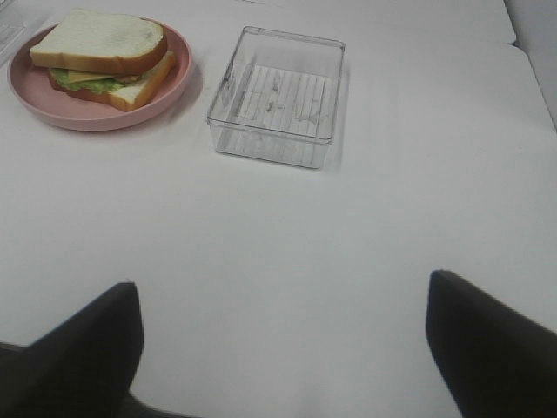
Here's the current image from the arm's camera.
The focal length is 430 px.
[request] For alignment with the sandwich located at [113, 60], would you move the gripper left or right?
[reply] From what I can see, left.
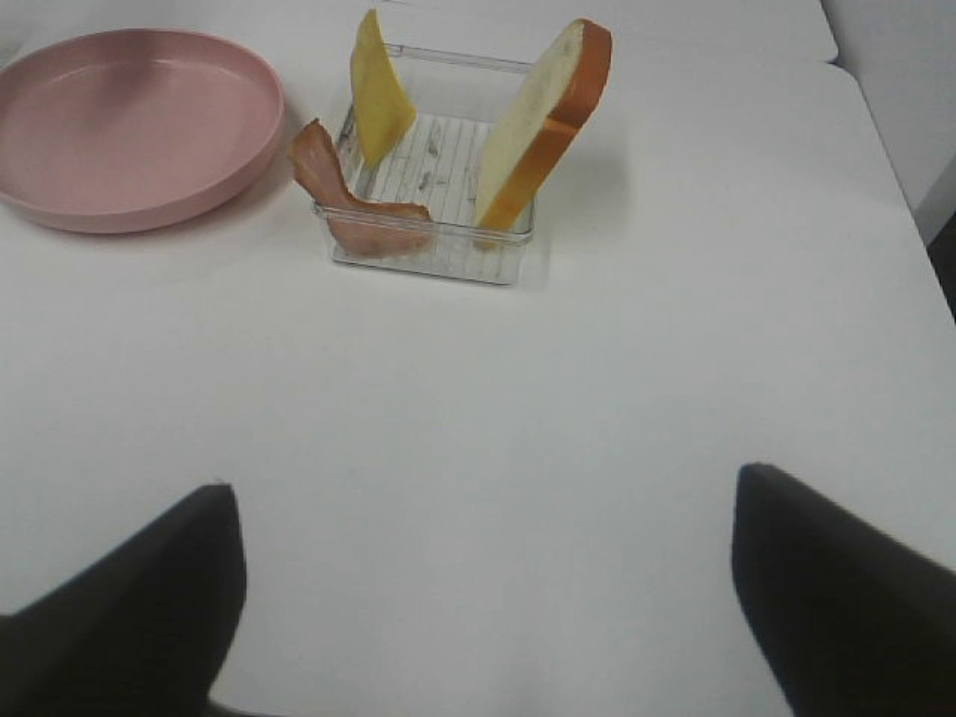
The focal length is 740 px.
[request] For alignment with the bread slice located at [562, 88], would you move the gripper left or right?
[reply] From what I can see, right.
